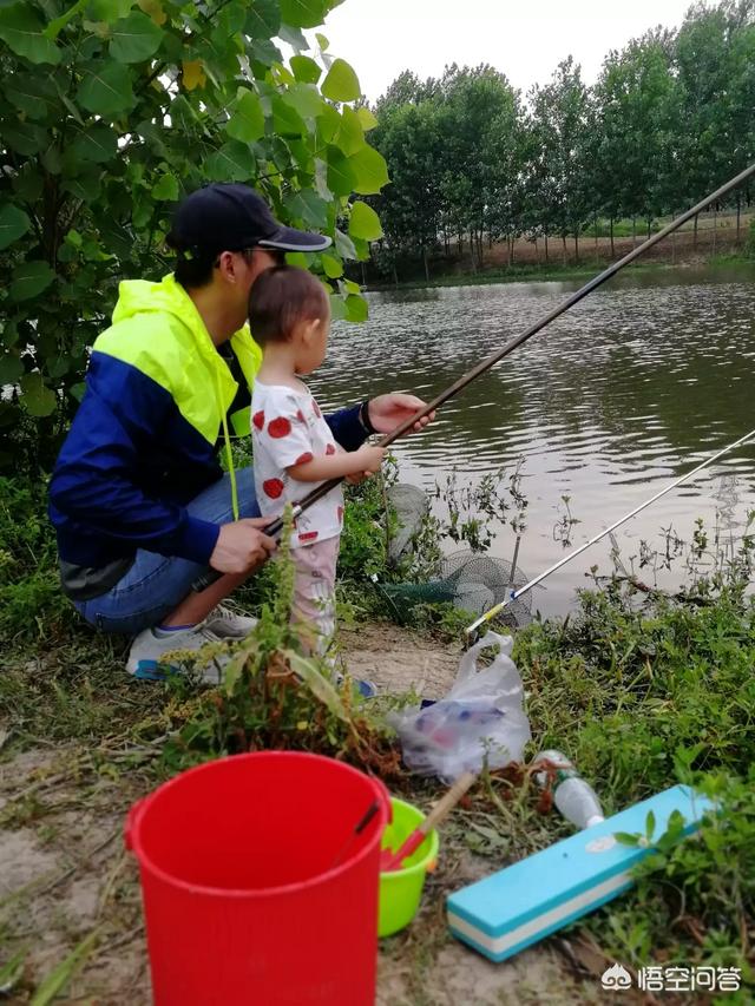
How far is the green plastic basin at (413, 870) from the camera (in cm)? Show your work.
Edge pixels: (415, 806), (381, 939)
Actual size ≈ 25.8 cm
Apparent size = √((415 - 381)² + (939 - 806)²) = 137 px
Focal length ≈ 920 px
Distance = focal length · actual size / apparent size = 920 · 25.8 / 137 = 173.3 cm
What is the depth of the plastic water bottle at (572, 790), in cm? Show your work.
Edge pixels: (543, 751), (592, 826)
Actual size ≈ 21.2 cm
Apparent size = √((592 - 543)² + (826 - 751)²) = 90 px
Distance = focal length · actual size / apparent size = 920 · 21.2 / 90 = 216.7 cm
